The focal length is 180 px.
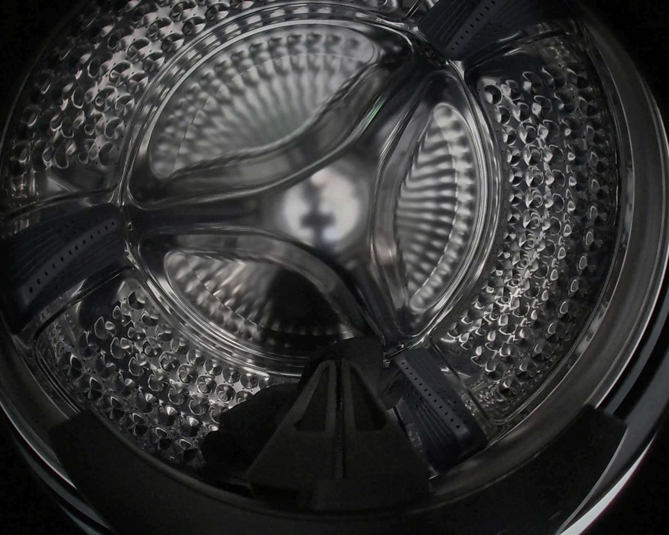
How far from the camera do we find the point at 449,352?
0.741 feet

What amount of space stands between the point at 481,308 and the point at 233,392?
363mm

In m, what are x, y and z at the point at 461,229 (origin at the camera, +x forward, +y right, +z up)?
(0.235, 0.192, 0.058)

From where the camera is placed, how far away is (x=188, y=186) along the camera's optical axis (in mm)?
145

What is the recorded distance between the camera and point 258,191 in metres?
0.147

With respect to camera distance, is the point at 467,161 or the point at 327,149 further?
the point at 467,161

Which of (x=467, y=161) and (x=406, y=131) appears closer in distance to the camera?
(x=406, y=131)

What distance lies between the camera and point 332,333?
265mm

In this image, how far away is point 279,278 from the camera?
21.1 cm

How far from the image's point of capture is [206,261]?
19.7 centimetres

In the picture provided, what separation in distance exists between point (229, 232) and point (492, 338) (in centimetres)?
33.7

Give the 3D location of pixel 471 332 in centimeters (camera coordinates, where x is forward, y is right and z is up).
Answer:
(21.0, 19.7, -9.3)

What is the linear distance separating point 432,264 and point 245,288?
0.876 feet

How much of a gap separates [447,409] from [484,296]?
0.163 m

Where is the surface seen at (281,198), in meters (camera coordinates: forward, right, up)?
(0.154, -0.047, 0.062)

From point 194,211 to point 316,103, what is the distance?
15.9 cm

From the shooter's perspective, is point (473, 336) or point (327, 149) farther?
point (473, 336)

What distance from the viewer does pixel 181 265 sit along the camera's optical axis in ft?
0.629

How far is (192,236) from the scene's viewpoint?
0.169m

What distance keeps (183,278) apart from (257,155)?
186 millimetres

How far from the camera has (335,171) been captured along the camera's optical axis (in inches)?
5.85
